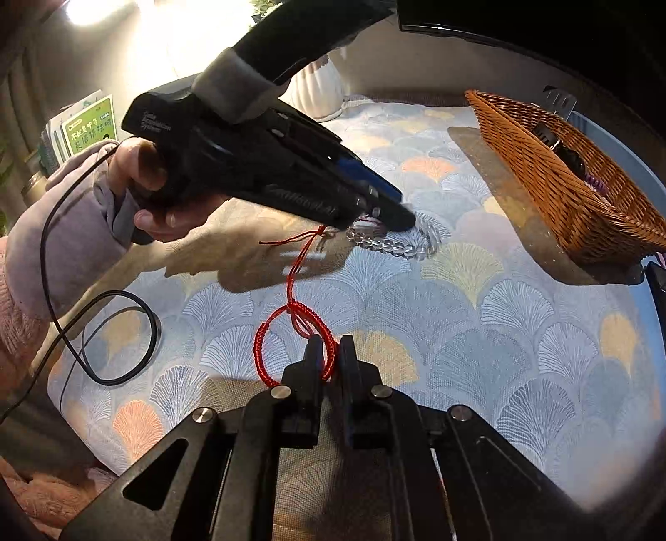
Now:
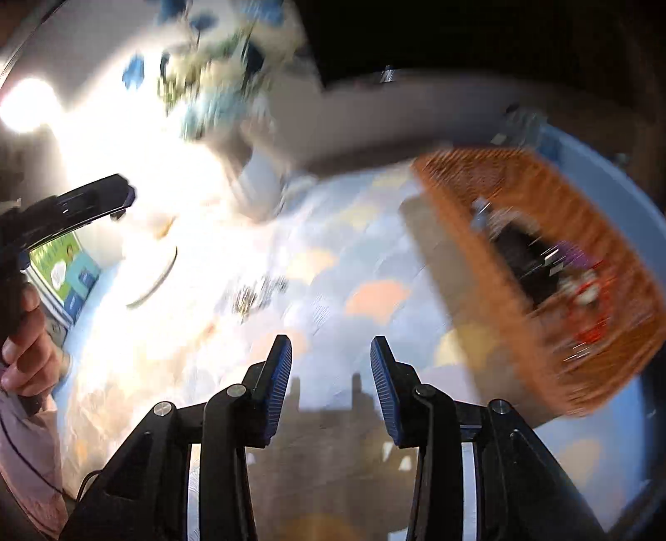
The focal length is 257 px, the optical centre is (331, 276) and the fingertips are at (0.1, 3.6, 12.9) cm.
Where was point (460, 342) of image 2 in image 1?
[501, 205]
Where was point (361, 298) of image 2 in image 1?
[415, 164]
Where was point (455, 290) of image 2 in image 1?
[493, 177]
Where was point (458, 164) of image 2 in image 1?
[502, 102]
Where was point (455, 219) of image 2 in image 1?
[506, 124]
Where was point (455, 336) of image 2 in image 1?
[496, 200]
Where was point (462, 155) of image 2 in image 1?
[505, 98]
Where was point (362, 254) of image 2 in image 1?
[414, 144]
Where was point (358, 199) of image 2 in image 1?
[411, 117]
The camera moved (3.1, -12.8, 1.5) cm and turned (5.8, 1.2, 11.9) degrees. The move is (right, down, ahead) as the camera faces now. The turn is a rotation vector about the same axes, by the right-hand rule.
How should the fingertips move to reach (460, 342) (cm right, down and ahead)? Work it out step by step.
Same point in image 1: (501, 205)
Lens distortion: too large to triangulate
Estimated depth ≈ 18.2 cm
Right of the camera ≈ 10.3 cm
Down from the camera ≈ 5.3 cm
From the fingertips = (right, down, depth) − fingertips = (10.3, 5.3, 18.2) − (0.1, 3.6, 12.9) = (10.2, 1.7, 5.3) cm
Between the fingers? no
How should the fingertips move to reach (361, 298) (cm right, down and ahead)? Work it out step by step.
Same point in image 1: (415, 164)
Lens distortion: too large to triangulate
Estimated depth ≈ 24.0 cm
Right of the camera = (x − centre x) × depth / focal length = (361 − 331) × 24.0 / 257 = 2.8 cm
Down from the camera = (y − centre y) × depth / focal length = (298 − 276) × 24.0 / 257 = 2.1 cm
From the fingertips = (right, down, depth) − fingertips = (2.8, 2.1, 24.0) − (0.1, 3.6, 12.9) = (2.7, -1.5, 11.1) cm
Between the fingers? no
